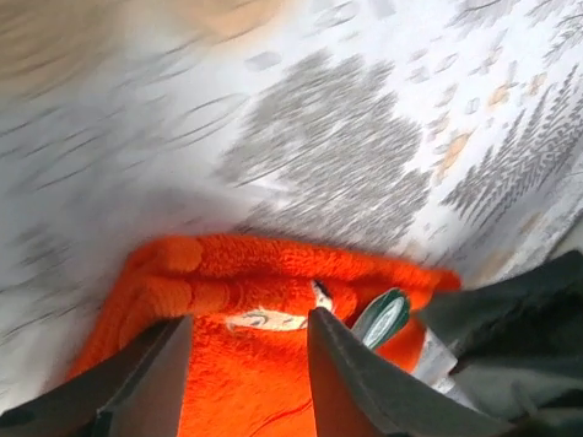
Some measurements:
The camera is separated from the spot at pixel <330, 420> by 9.7 cm.
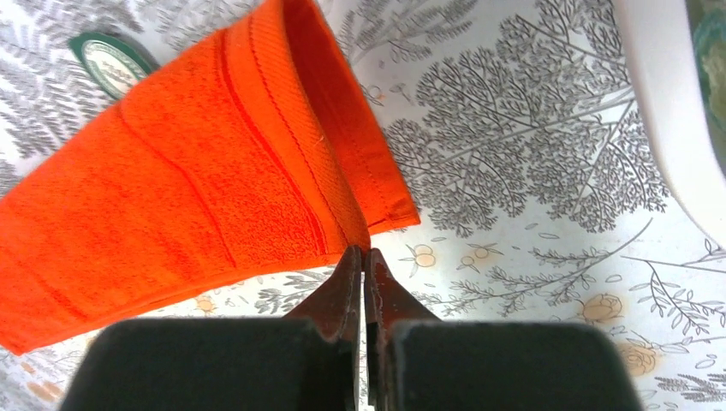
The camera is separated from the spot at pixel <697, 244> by 16.1 cm.
